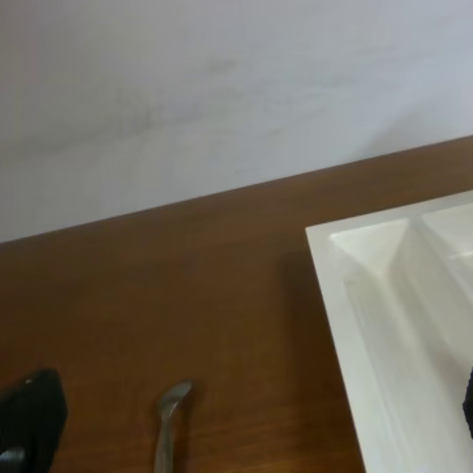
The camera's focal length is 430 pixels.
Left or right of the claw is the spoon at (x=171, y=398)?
Left.
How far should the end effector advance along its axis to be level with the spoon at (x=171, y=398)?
15.9 cm.
